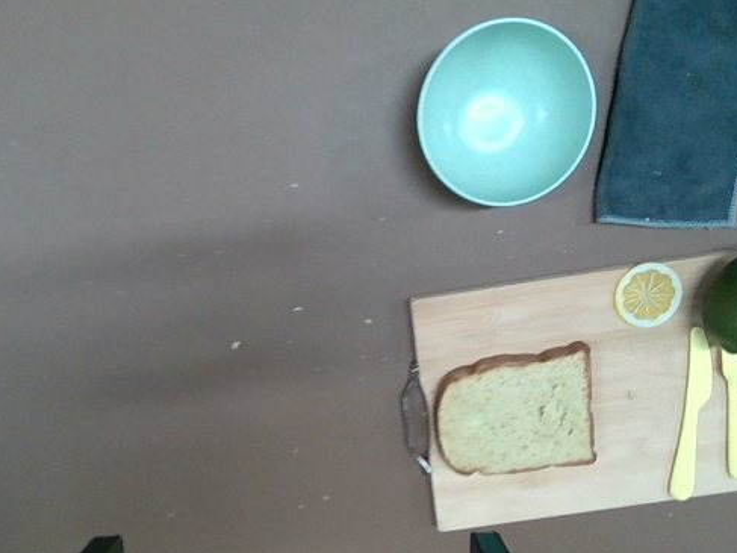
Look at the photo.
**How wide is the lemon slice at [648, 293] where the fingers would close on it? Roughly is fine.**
Approximately 0.06 meters

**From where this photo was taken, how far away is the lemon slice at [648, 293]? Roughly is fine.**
Approximately 0.51 meters

